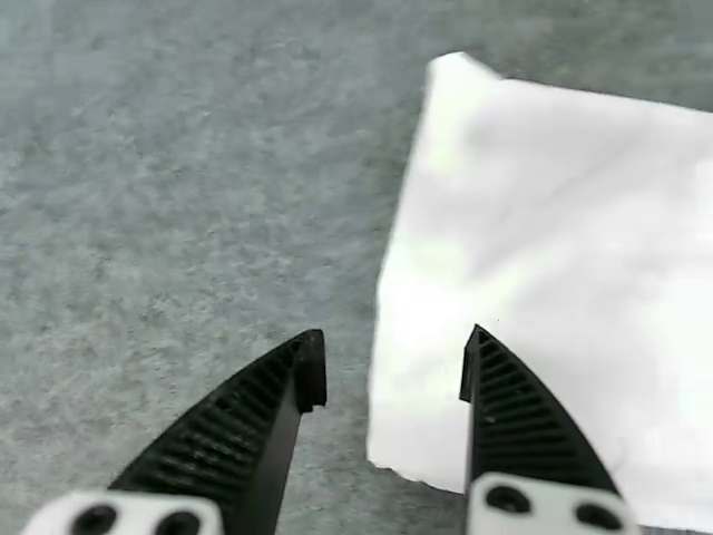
Q1. Estimate depth: the spot at <641, 163>.
A1. around 0.182 m

Q2. How far into the scene is the spot at <116, 110>, counting from the camera?
A2. around 0.179 m

Q3. At what distance from the camera does the spot at <634, 394> appear?
A3. around 0.188 m

Q4. Please compare the spot at <387, 258> and the spot at <486, 465> and say which is nearer to the camera.
A4. the spot at <486, 465>

Q5. How far away does the spot at <233, 343> sit from the point where this was shot?
A5. around 0.195 m

Q6. Measure how far the spot at <634, 394> and the spot at <486, 465> are from each other.
A6. around 0.135 m

Q7. Estimate how far from the lens the spot at <113, 431> is.
A7. around 0.198 m

